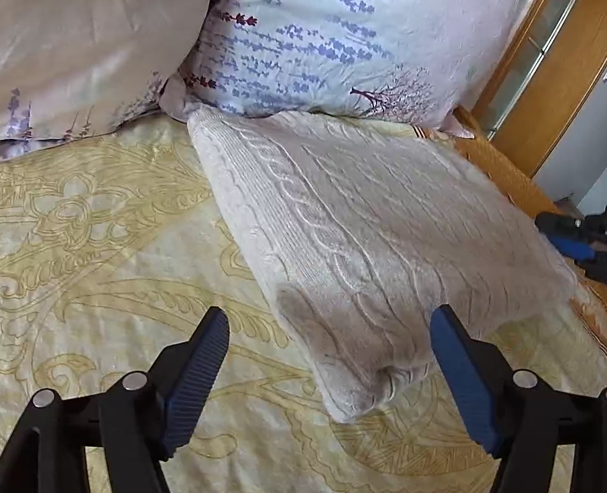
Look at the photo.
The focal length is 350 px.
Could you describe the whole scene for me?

A cream cable-knit garment or blanket lies folded on a bed with a yellow patterned cover, with floral-print pillows behind it. Black gripper fingers with blue pads reach in from the bottom of the view, and another dark gripper part shows at the right edge. Wooden furniture or a door with a glass panel stands in the background at the upper right.

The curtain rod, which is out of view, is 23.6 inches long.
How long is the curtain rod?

The curtain rod is 23.6 inches long.

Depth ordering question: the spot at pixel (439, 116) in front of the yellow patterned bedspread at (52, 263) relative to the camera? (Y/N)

N

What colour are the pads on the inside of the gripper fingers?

Blue

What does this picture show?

It shows a robot gripper's view of a knitted item lying on a bed near some pillows.

